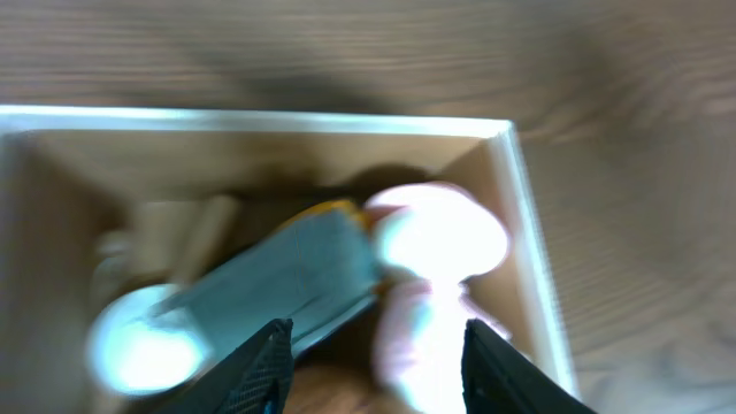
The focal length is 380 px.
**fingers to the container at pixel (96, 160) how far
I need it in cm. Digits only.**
13.5

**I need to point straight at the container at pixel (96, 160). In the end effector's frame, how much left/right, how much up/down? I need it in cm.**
left: 11.1 and up: 2.3

